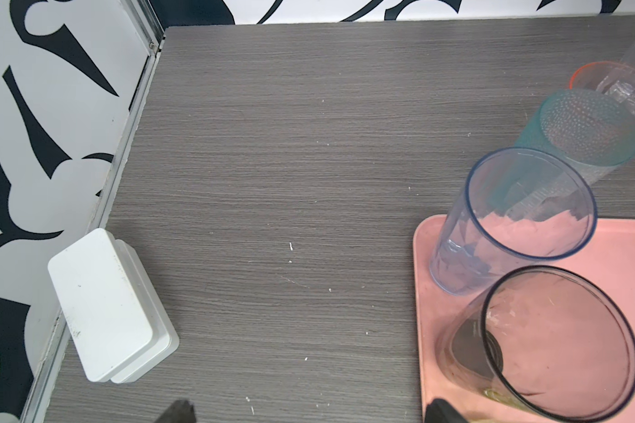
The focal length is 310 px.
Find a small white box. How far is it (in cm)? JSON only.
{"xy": [120, 325], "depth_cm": 29.0}
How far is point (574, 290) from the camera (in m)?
0.195
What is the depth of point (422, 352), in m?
0.305
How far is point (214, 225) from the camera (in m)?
0.384
